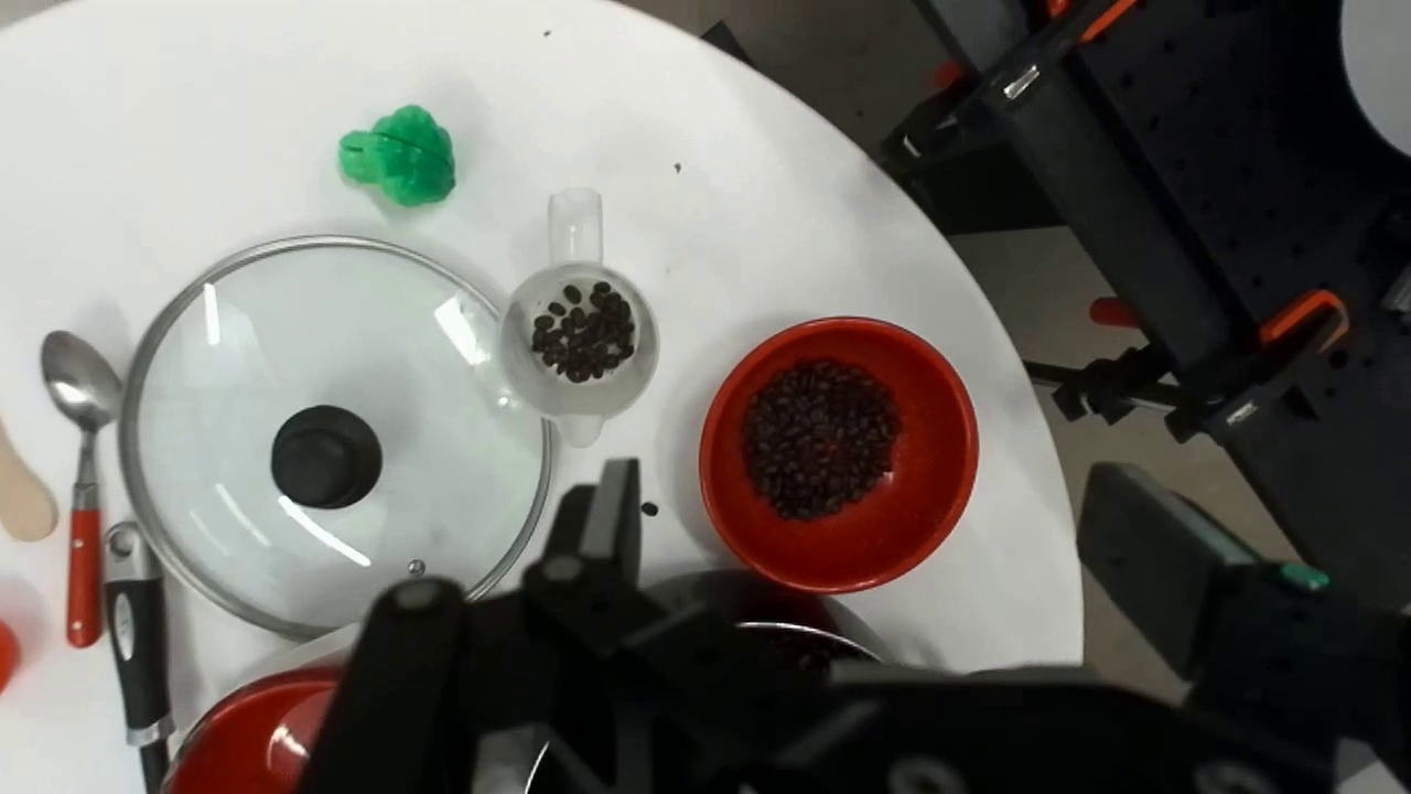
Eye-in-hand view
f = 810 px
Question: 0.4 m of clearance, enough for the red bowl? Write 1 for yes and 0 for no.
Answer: 1

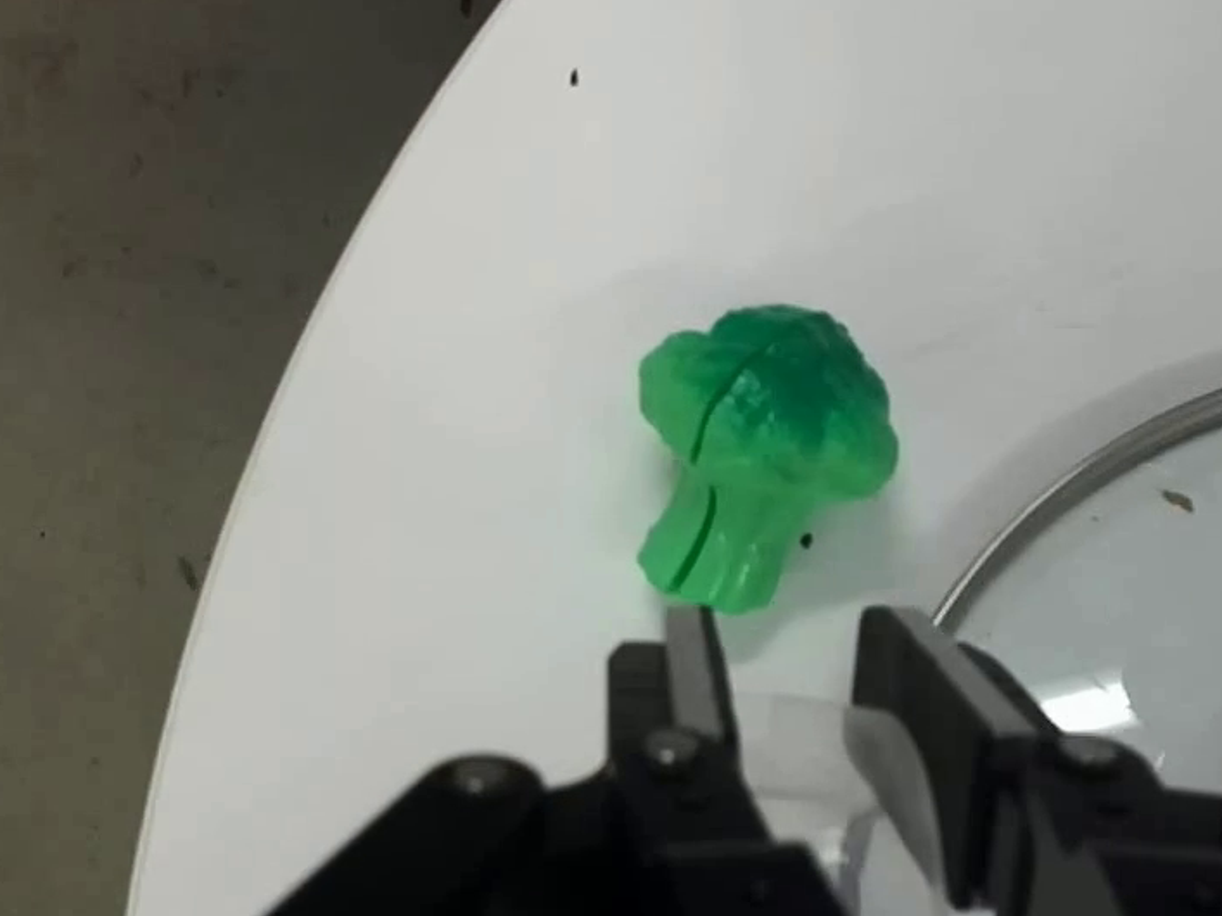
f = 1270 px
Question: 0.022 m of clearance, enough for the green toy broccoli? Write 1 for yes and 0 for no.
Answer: 0

